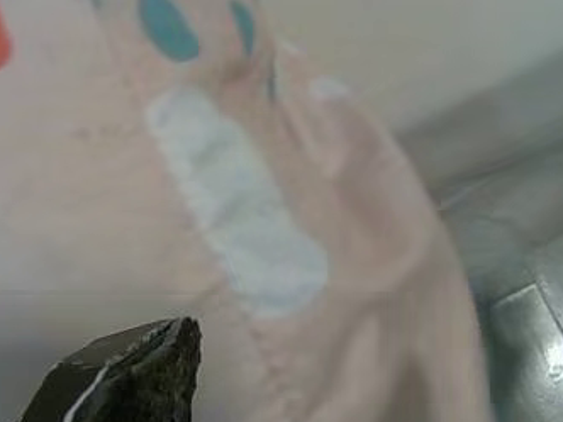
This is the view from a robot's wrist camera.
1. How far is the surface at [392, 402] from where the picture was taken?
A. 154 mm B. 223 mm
A.
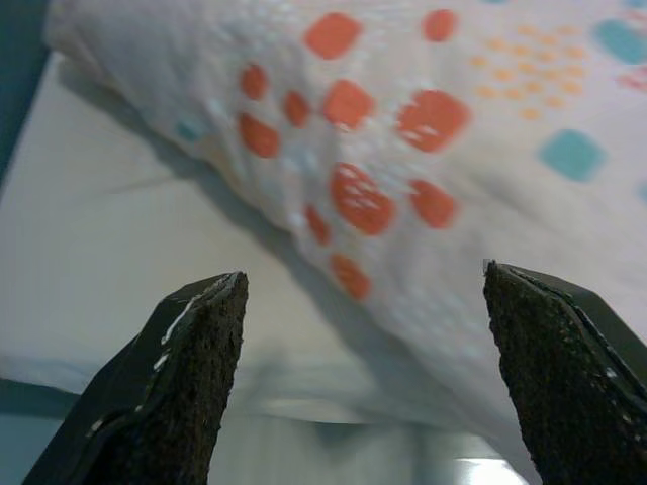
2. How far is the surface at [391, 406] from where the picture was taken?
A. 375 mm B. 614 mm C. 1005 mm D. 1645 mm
A.
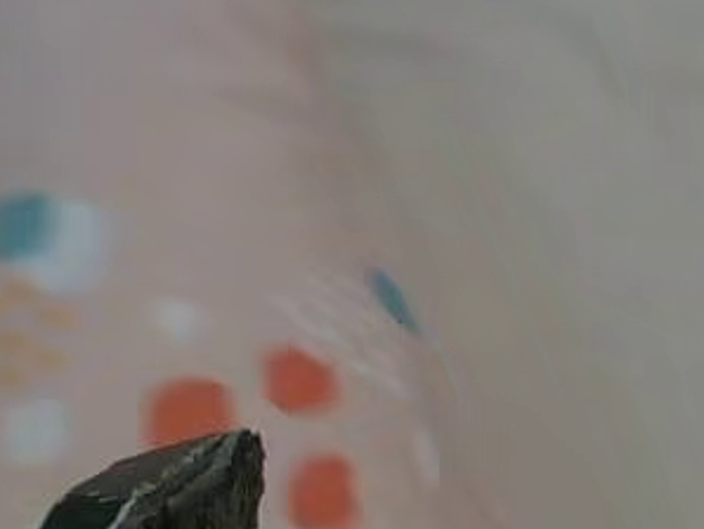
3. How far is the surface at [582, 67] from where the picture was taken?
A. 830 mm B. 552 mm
B.
